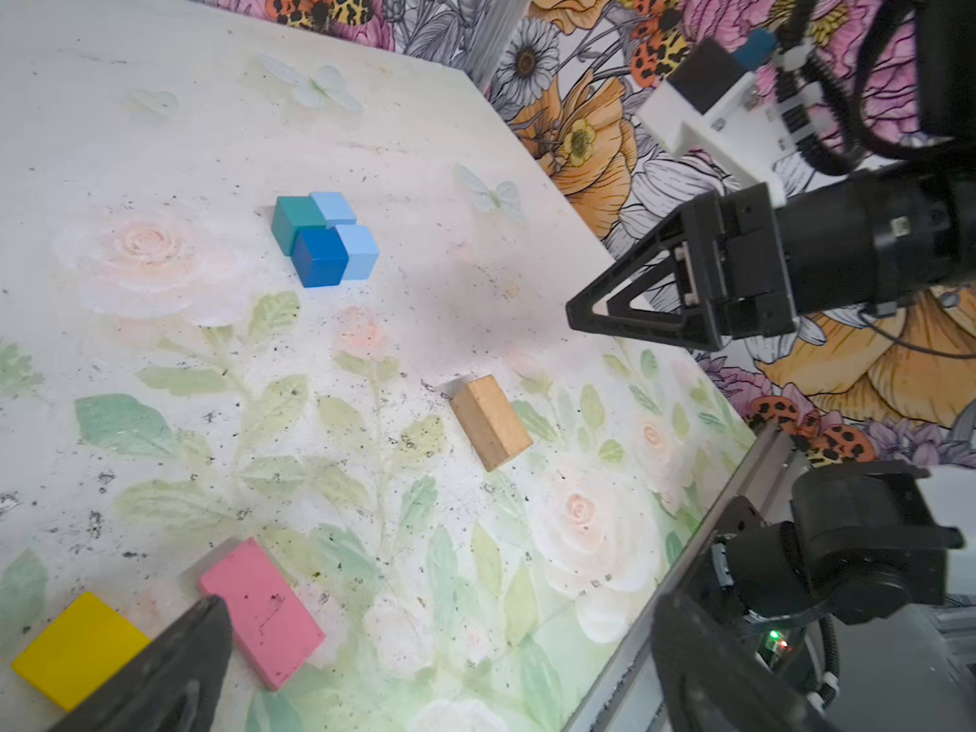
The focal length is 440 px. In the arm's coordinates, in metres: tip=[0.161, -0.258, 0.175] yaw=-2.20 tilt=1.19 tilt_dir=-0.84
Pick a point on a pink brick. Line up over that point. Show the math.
Pink brick: at (276, 628)
Where the gripper would land: (284, 694)
Offset right in the picture ≈ -0.011 m
Offset up in the picture ≈ 0.023 m
Picture right, in the arm's axes = (cos(yaw), sin(yaw)) = (cos(-2.20), sin(-2.20)) = (-0.589, -0.808)
Picture up, in the arm's axes = (-sin(yaw), cos(yaw)) = (0.808, -0.589)
Move = offset right * picture right + offset up * picture up = -0.011 * (-0.589, -0.808) + 0.023 * (0.808, -0.589) = (0.025, -0.005) m
Target = tip + move = (0.161, -0.258) + (0.025, -0.005) = (0.186, -0.263) m
Length of the move = sqrt(0.025^2 + (-0.005)^2) = 0.025 m
Lined up before moving (within 0.02 m)? 0.025 >= 0.02, so no
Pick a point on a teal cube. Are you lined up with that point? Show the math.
Teal cube: at (298, 214)
Where the gripper would land: (284, 694)
Offset right in the picture ≈ -0.057 m, ignoring height (the point only appears right of the landing spot because of the viewpoint)
Offset up in the picture ≈ 0.281 m
Picture right, in the arm's axes = (cos(yaw), sin(yaw)) = (cos(-2.20), sin(-2.20)) = (-0.589, -0.808)
Picture up, in the arm's axes = (-sin(yaw), cos(yaw)) = (0.808, -0.589)
Move = offset right * picture right + offset up * picture up = -0.057 * (-0.589, -0.808) + 0.281 * (0.808, -0.589) = (0.261, -0.119) m
Target = tip + move = (0.161, -0.258) + (0.261, -0.119) = (0.422, -0.377) m
Length of the move = sqrt(0.261^2 + (-0.119)^2) = 0.287 m
Lined up (within 0.02 m)? 0.287 >= 0.02, so no
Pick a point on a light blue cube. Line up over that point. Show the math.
Light blue cube: at (354, 235)
Where the gripper would land: (284, 694)
Offset right in the picture ≈ -0.013 m, ignoring height (the point only appears right of the landing spot because of the viewpoint)
Offset up in the picture ≈ 0.283 m
Picture right, in the arm's axes = (cos(yaw), sin(yaw)) = (cos(-2.20), sin(-2.20)) = (-0.589, -0.808)
Picture up, in the arm's axes = (-sin(yaw), cos(yaw)) = (0.808, -0.589)
Move = offset right * picture right + offset up * picture up = -0.013 * (-0.589, -0.808) + 0.283 * (0.808, -0.589) = (0.236, -0.156) m
Target = tip + move = (0.161, -0.258) + (0.236, -0.156) = (0.397, -0.414) m
Length of the move = sqrt(0.236^2 + (-0.156)^2) = 0.283 m
Lined up before moving (within 0.02 m)? 0.283 >= 0.02, so no
